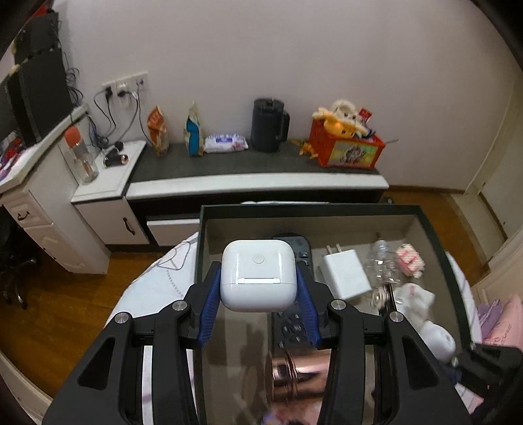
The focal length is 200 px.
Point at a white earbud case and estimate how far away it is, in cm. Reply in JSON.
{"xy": [258, 275], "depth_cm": 10.0}
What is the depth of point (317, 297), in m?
0.083
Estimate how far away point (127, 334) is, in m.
0.056
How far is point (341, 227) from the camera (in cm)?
21.6
